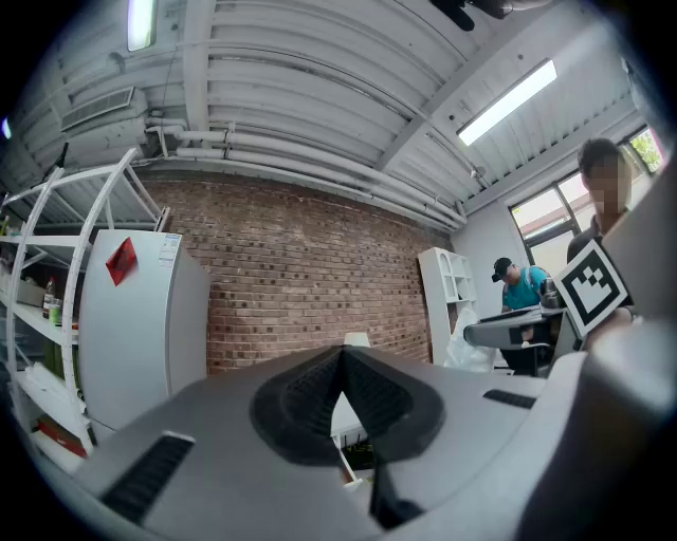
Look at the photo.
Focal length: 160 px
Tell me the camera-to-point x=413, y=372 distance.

Around 7 cm.

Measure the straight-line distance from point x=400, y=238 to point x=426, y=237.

Around 68 cm.

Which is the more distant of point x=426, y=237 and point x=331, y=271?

Point x=426, y=237.

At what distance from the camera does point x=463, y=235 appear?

Around 244 cm.

